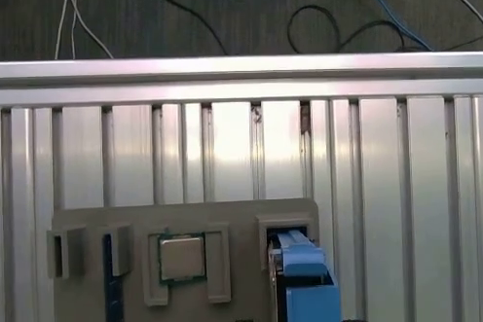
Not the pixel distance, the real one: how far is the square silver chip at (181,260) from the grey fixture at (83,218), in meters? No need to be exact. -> 0.08 m
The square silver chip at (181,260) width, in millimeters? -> 32 mm
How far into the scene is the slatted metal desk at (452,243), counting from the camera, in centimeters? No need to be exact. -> 32 cm
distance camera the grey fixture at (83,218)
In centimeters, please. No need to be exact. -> 30 cm
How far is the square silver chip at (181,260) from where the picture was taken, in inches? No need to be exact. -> 11 in
